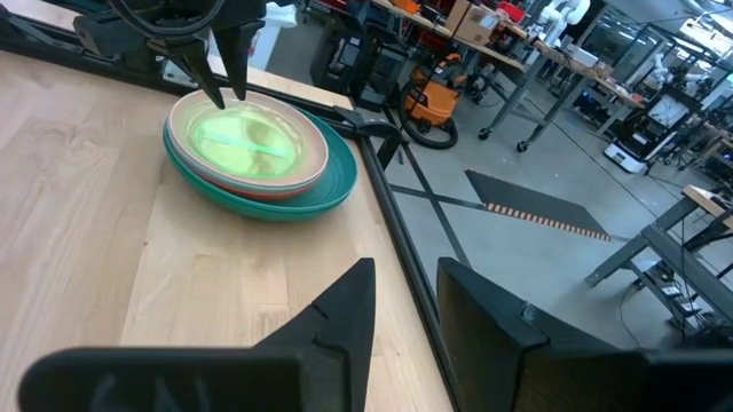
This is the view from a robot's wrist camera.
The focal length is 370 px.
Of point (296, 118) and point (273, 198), point (273, 198) is lower.
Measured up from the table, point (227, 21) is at 20 cm.
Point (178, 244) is 0 cm above the table.
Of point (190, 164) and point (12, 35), point (190, 164) is higher.
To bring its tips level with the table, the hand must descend 25 cm.
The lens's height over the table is 32 cm.
